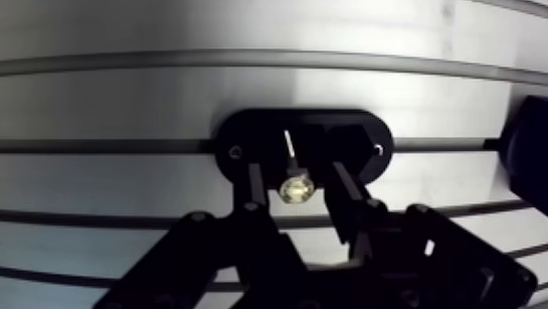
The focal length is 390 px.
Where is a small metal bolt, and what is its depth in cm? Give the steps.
Pixel: (297, 188)
Opposite edges: (280, 188), (314, 188)
Span in the image = 314 − 280 = 34 px
True span ≈ 1.6 cm
Distance from the camera = focal length × true span ÷ span in the image = 390 × 1.6 ÷ 34 = 18.4 cm
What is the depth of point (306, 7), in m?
0.198
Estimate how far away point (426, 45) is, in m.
0.204
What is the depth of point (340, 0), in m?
0.196
